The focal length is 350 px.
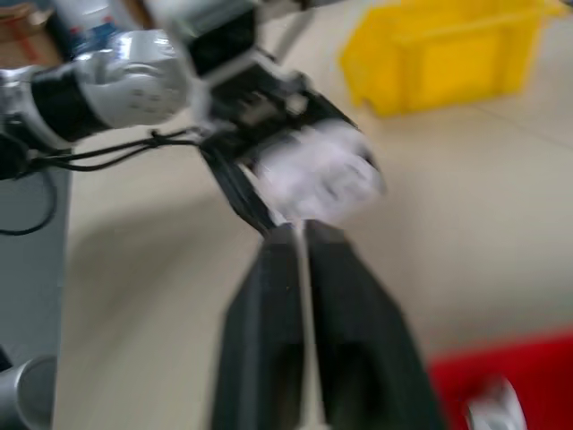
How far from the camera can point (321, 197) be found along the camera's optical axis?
173 mm

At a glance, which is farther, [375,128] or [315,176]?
[375,128]

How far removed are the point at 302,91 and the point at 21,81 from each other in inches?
8.73

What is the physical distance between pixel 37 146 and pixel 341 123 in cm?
24.5

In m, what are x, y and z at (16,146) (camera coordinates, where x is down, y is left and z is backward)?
(-0.053, 0.207, -0.276)

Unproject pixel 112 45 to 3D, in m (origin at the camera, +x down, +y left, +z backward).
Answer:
(-0.138, 0.138, -0.288)

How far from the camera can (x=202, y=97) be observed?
0.224 m

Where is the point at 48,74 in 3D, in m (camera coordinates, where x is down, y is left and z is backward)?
(-0.106, 0.177, -0.269)

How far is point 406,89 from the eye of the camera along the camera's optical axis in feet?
1.132

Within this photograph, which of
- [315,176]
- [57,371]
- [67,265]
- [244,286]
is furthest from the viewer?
[67,265]

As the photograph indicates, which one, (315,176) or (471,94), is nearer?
(315,176)

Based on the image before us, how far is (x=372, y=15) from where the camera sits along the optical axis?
0.395 m

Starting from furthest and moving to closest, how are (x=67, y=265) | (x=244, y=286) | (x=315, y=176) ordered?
(x=67, y=265) > (x=315, y=176) > (x=244, y=286)

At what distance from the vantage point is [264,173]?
190mm

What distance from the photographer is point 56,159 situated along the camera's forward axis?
1.006 feet

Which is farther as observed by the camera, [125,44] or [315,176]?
[125,44]

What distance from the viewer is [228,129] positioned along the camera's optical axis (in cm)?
21.0

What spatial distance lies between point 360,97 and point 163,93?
0.618 feet

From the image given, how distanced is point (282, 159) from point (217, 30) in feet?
0.261

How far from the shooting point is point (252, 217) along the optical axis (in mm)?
193

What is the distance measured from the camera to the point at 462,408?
16.5cm

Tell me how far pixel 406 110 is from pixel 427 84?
31mm

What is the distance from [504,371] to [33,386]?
0.425 m
